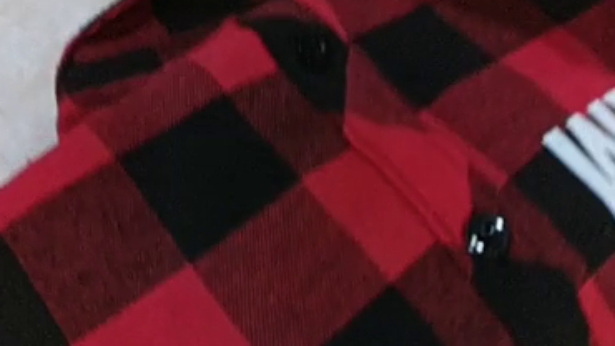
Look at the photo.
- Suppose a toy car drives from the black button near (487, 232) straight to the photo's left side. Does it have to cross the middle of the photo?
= yes
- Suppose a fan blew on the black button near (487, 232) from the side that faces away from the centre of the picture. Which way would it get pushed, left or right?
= left
